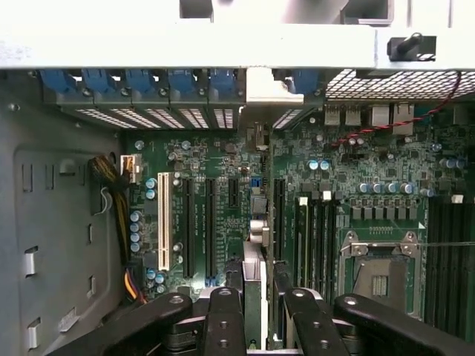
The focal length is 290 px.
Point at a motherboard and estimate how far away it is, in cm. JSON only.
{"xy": [361, 204], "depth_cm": 26.5}
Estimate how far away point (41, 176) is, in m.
0.15
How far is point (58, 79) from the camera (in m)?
0.14
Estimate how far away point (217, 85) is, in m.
0.15
